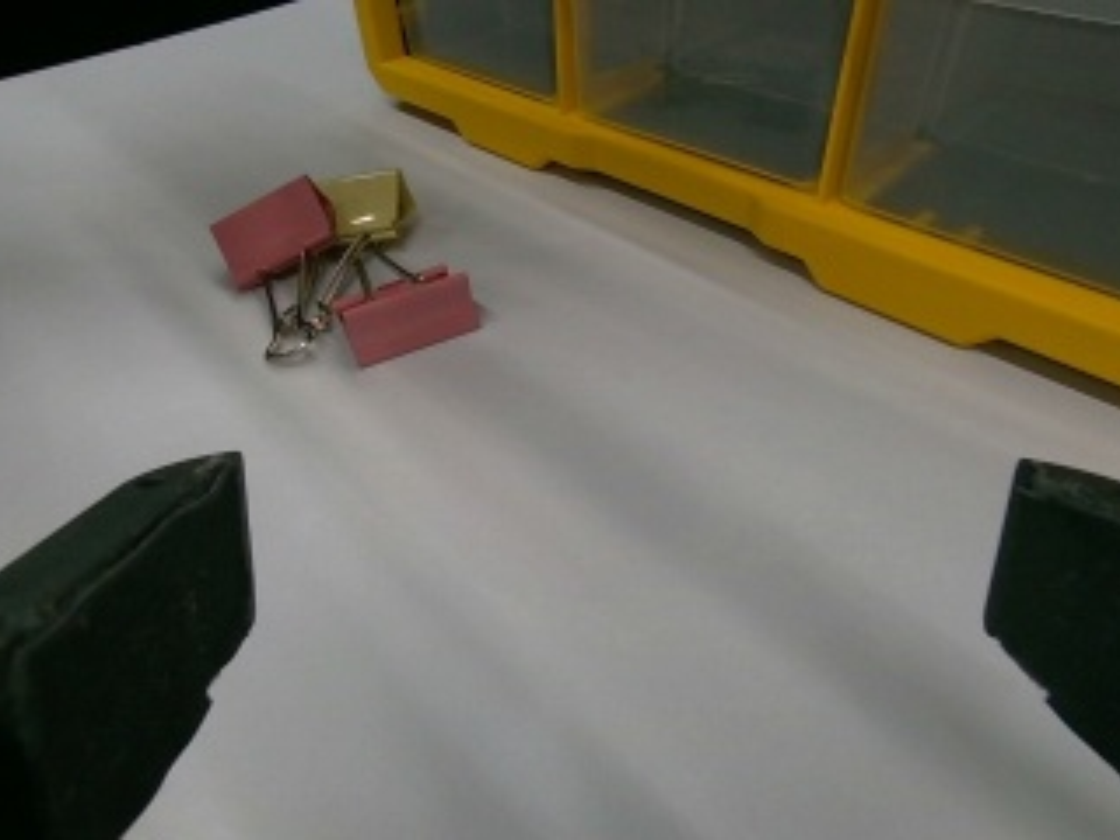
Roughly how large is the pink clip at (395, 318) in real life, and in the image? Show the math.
Actual size ≈ 4.1 cm
Edges: (347, 336), (469, 292)
Size in the image = √((469 - 347)² + (336 - 292)²) = 130 px
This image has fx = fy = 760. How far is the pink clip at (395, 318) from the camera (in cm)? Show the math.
Distance from the camera = focal length × actual size / size in the image = 760 × 4.1 / 130 = 24.0 cm
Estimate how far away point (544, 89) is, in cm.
32.2
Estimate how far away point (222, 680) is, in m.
0.169
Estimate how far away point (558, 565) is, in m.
0.184
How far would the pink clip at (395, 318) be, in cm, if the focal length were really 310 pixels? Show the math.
Distance from the camera = focal length × actual size / size in the image = 310 × 4.1 / 130 = 9.8 cm
